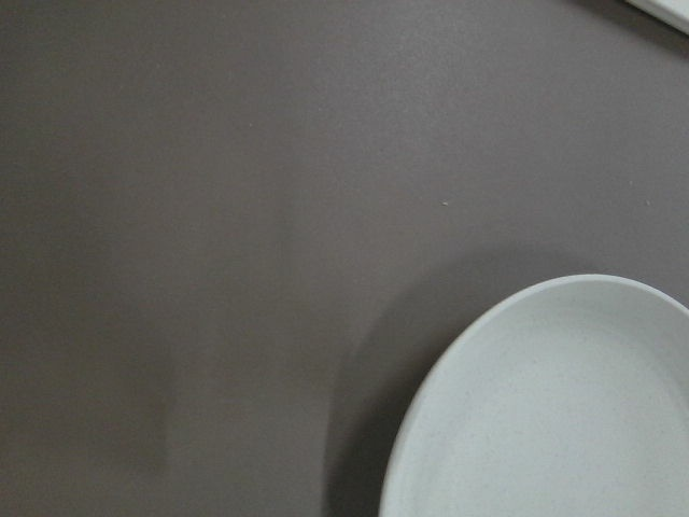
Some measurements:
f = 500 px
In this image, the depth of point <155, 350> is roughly 0.177 metres.
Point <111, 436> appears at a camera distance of 0.170 metres.
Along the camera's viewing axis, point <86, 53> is 0.180 metres out.
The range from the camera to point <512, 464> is 0.212 metres.
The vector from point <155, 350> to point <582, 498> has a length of 0.194 metres.
